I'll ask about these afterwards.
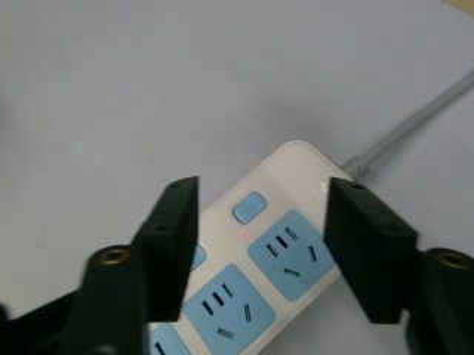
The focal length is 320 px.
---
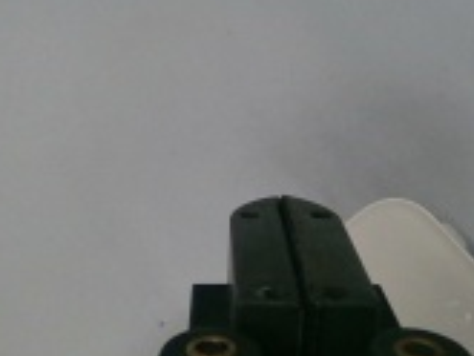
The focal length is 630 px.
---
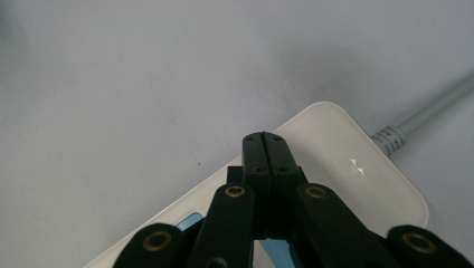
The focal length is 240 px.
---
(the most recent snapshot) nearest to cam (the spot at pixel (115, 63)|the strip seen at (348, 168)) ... The strip seen at (348, 168).
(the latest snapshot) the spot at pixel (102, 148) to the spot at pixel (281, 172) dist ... 13.7 centimetres.
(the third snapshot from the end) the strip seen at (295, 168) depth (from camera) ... 17.9 centimetres.
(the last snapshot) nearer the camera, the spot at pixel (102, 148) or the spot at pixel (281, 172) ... The spot at pixel (281, 172).
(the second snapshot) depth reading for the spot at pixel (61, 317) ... 19.8 centimetres.
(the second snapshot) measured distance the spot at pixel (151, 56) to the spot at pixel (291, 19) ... 5.3 centimetres.
